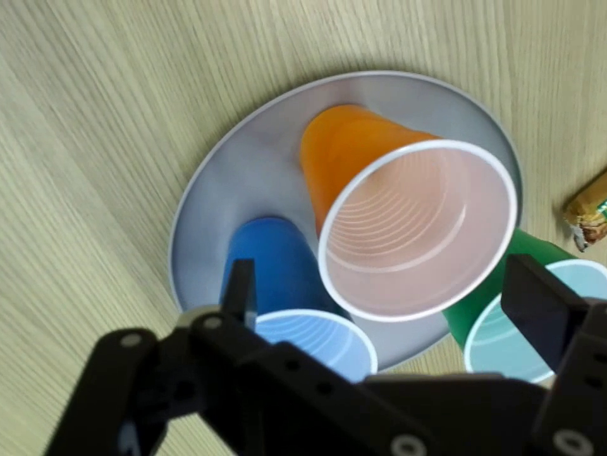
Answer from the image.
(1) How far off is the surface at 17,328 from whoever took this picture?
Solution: Around 32.7 centimeters.
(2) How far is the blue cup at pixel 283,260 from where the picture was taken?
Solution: I'd say 26.5 centimeters.
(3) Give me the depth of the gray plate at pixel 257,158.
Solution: 29.6 centimeters.
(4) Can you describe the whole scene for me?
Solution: A gray plate sits on a surface with a light wood grain, with an orange cup and a blue cup on it and a green cup at its right edge. All three cups have pale insides, and their open ends are visible. A small shiny wrapped item lies at the right edge of the photo, and black gripper parts cover much of the bottom.
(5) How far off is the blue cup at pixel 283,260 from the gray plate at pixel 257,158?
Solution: My estimate is 7.3 centimeters.
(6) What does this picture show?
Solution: It shows orange, blue and green cups on and around a gray plate on a wood-grain surface, seen from above a black gripper.
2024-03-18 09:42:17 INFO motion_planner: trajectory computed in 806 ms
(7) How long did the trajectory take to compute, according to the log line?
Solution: The trajectory took 806 ms to compute.
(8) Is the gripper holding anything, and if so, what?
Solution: Nothing clearly held
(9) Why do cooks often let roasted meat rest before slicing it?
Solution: Resting helps the meat keep more of its juices when it is cut.
